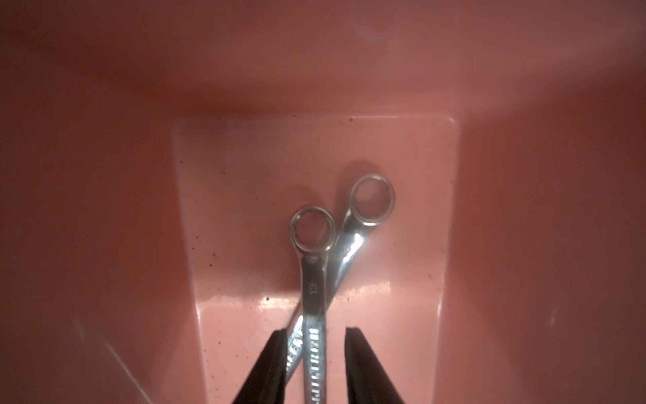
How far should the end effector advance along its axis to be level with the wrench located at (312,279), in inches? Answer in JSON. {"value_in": 1}
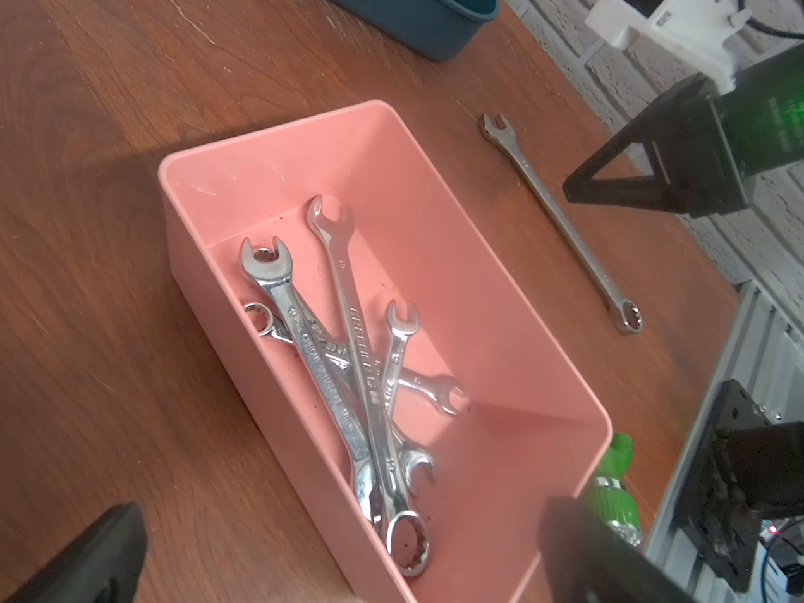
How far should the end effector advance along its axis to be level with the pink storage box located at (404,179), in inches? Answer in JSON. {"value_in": 9}
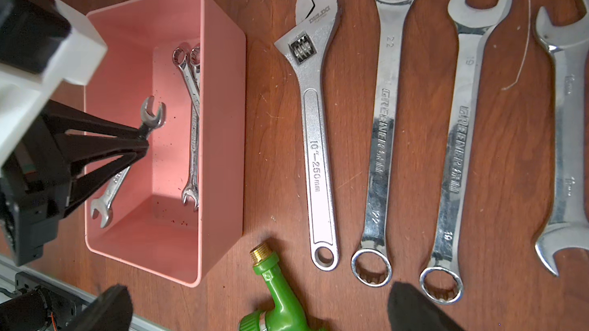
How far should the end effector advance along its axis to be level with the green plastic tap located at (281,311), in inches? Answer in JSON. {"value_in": 4}
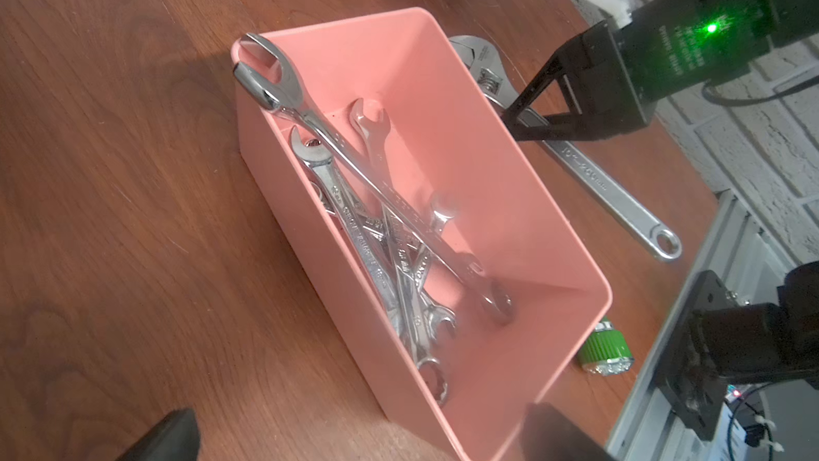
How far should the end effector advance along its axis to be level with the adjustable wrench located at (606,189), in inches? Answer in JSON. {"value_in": 8}
